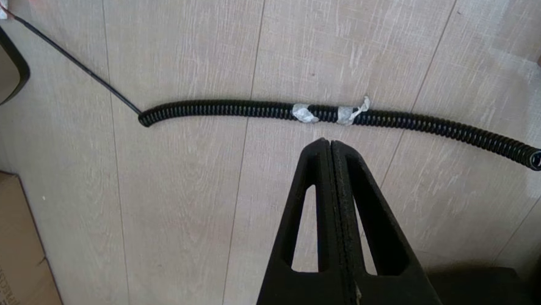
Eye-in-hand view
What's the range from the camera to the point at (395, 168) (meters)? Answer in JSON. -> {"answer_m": 0.540}
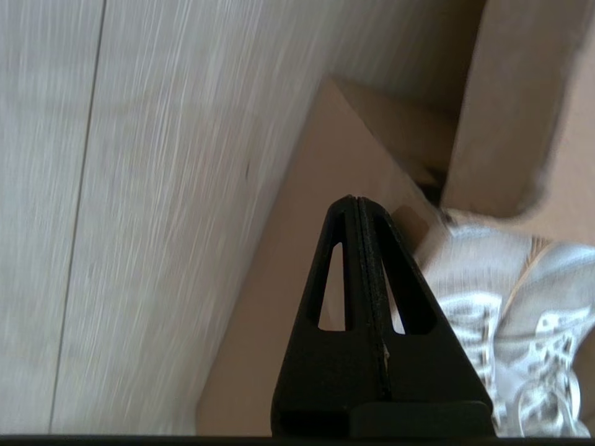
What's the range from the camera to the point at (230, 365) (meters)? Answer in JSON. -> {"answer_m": 0.293}
